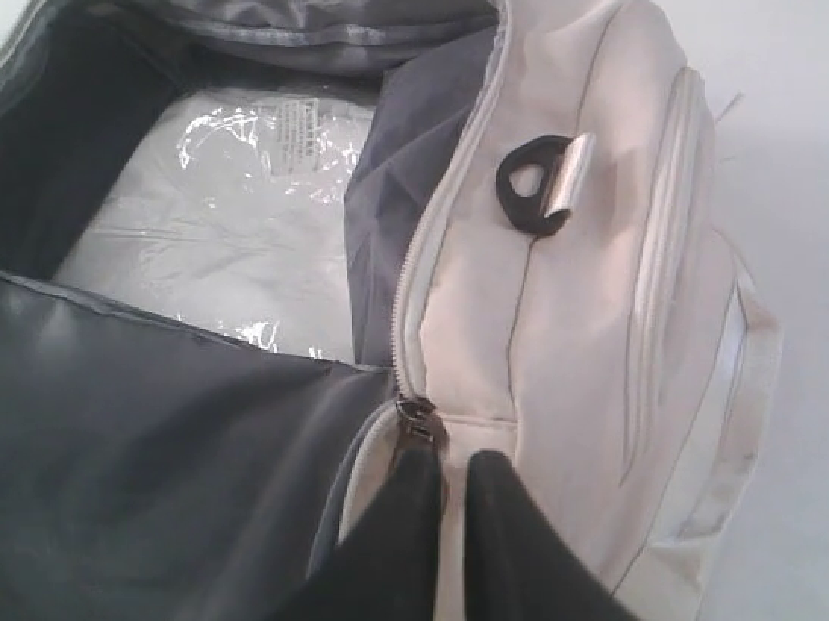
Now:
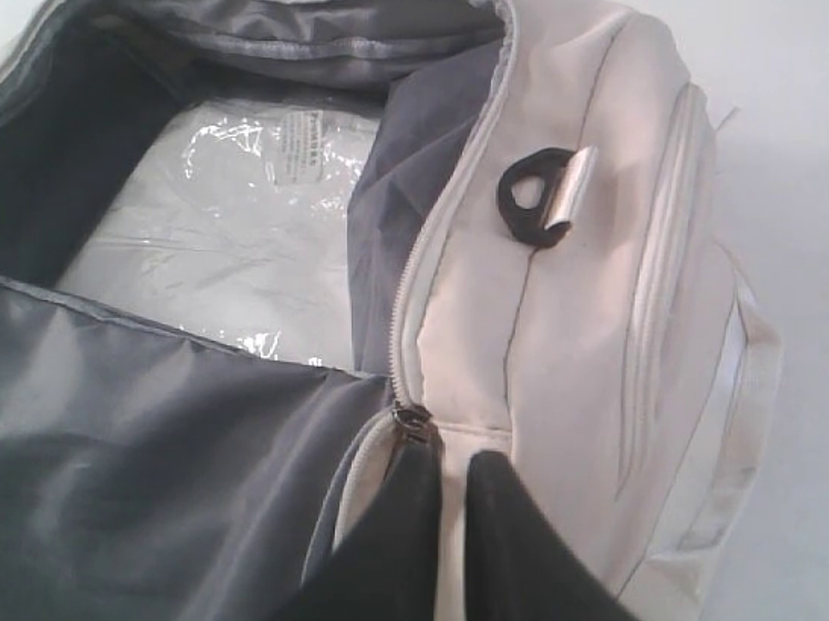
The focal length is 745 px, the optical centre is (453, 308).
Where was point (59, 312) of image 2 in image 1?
[59, 305]
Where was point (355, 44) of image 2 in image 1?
[349, 31]
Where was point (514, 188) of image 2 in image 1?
[512, 176]
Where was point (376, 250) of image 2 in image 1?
[374, 239]
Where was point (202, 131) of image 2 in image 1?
[197, 120]
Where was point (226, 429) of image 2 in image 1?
[227, 421]
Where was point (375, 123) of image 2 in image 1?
[370, 111]
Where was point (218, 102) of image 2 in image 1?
[213, 91]
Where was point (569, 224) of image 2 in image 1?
[568, 212]
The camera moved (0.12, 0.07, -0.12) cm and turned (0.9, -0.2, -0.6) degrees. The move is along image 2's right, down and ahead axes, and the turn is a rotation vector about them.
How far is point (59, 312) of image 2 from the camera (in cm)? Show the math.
Same point in image 1: (59, 305)
Lens distortion: small
Without the rotation = (59, 305) rotated by (-0.9, 0.2, 0.6) degrees = (62, 313)
Parallax in x = 62 - 59 = 3 px, too small to triangulate
Depth ~ 36.7 cm
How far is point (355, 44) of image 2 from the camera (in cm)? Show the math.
Same point in image 1: (349, 31)
Lens distortion: small
Without the rotation = (349, 31) rotated by (-0.9, 0.2, 0.6) degrees = (355, 43)
Parallax in y = 43 - 44 = -1 px, too small to triangulate
Depth ~ 40.4 cm
